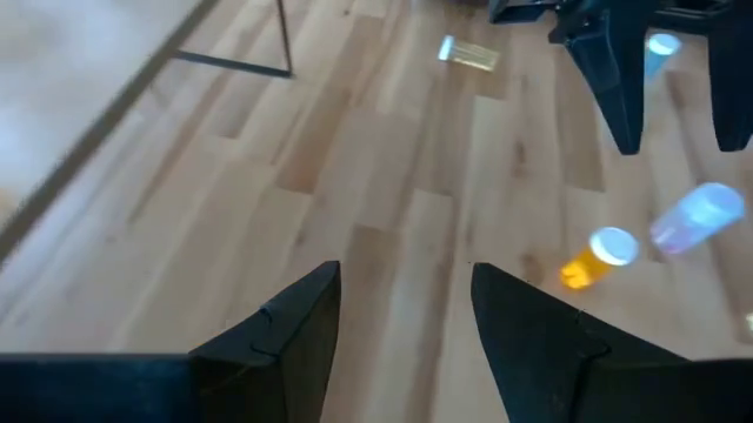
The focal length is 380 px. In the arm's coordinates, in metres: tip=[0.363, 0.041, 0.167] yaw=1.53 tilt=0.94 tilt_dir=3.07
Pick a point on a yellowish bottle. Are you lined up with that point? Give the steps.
Yellowish bottle: at (472, 53)
Where the gripper would land, going straight down: (384, 390)
Offset right in the image ≈ 0.104 m
Offset up in the image ≈ 0.352 m
Image right, in the arm's axes = (cos(yaw), sin(yaw)) = (cos(1.53), sin(1.53)) = (0.041, 0.999)
Image up, in the arm's axes = (-sin(yaw), cos(yaw)) = (-0.999, 0.041)
Move = offset right × image right + offset up × image up = 0.104 × (0.041, 0.999) + 0.352 × (-0.999, 0.041) = (-0.347, 0.118) m
New position = tip + move = (0.363, 0.041) + (-0.347, 0.118) = (0.016, 0.159) m
Distance to move = √((-0.347)² + 0.118²) = 0.367 m
Lined up (within 0.02 m)? 0.367 ≥ 0.02, so no
